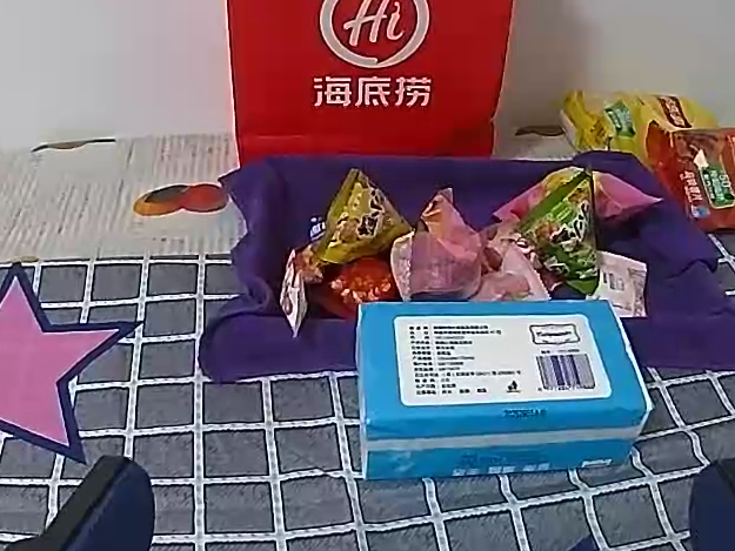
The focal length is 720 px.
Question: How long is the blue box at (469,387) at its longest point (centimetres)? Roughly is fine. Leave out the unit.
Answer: 15

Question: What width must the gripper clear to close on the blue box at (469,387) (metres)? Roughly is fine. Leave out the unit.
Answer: 0.10

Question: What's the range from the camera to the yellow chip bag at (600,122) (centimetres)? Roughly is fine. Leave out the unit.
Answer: 66

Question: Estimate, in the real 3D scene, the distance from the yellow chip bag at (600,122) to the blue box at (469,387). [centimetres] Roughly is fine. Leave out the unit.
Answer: 38

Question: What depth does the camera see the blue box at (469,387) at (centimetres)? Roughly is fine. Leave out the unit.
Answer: 37

